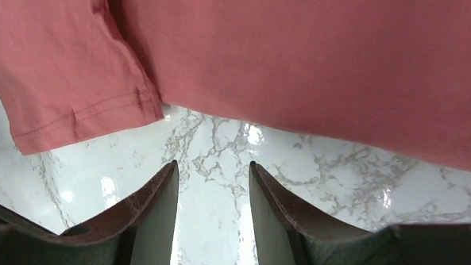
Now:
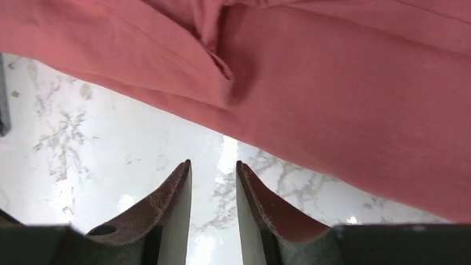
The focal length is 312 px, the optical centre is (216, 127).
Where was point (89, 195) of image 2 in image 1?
[64, 183]
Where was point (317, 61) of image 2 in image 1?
[209, 2]
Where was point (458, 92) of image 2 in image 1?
[351, 0]
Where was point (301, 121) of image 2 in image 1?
[211, 70]
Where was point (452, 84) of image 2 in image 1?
out of view
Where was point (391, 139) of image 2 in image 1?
[298, 69]
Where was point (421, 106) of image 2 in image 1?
[318, 26]
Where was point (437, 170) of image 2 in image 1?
[350, 94]
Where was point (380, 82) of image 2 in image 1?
[273, 8]
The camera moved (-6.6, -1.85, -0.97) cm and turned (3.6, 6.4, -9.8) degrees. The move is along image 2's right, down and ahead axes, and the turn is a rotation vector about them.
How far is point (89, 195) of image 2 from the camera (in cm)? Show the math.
Match in image 1: (64, 183)
Lens distortion: small
Corrected for the turn = (64, 183) rotated by (-3.6, -6.4, 9.8) degrees = (6, 176)
Shift in x = 6 - 89 = -83 px
Pixels from centre = 6 - 216 = -210 px
Depth = (focal length * move right - pixels from centre * move ahead) / shift = (312 * (-6.6) - (-210) * (-0.97)) / (-83) = (-2059.2 - 203.7) / (-83) = -2262.9 / (-83) = 27.3 cm
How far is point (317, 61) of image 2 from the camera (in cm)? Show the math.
Match in image 1: (209, 2)
Lens distortion: small
Corrected for the turn = (209, 2) rotated by (-3.6, -6.4, 9.8) degrees = (194, 21)
Shift in x = 194 - 317 = -123 px
Pixels from centre = 194 - 216 = -22 px
Depth = (focal length * move right - pixels from centre * move ahead) / shift = (312 * (-6.6) - (-22) * (-0.97)) / (-123) = (-2059.2 - 21.34) / (-123) = -2080.54 / (-123) = 16.9 cm
